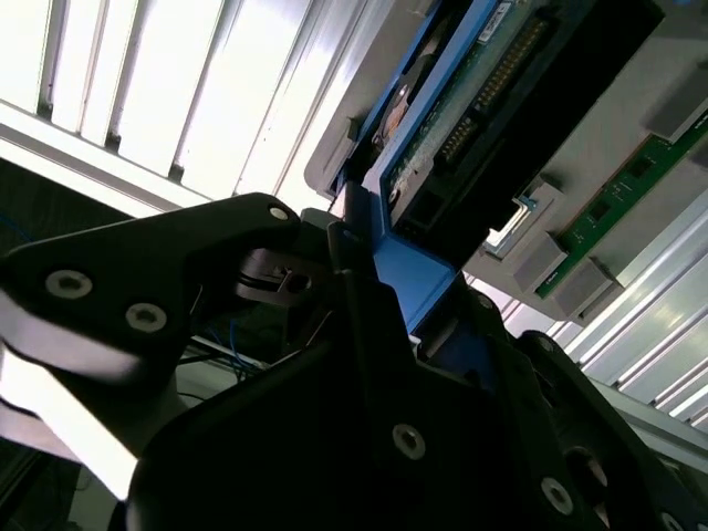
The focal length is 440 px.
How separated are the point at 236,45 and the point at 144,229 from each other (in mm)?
184

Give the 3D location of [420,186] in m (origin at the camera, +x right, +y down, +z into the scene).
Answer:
(0.018, -0.020, 0.113)

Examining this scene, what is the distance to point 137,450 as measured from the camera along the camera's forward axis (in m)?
0.061

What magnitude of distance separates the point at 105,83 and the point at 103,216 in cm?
112.1

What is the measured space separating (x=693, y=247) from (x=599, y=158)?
3.84 inches

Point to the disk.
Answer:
(465, 111)

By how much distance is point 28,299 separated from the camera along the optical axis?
0.203 ft

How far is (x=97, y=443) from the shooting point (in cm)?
6.4

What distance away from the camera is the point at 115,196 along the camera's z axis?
10.94 inches

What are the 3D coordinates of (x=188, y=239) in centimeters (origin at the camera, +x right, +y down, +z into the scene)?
(-3.3, -0.5, 8.7)

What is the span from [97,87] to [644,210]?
0.327 meters

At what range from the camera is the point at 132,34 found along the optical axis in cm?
23.1

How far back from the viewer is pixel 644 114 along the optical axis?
0.761 feet

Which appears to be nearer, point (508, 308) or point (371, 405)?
point (371, 405)

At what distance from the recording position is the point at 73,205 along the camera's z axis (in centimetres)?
120.5

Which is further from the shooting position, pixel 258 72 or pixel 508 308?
pixel 508 308

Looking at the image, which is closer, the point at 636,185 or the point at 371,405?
the point at 371,405

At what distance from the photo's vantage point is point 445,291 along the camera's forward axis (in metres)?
0.131
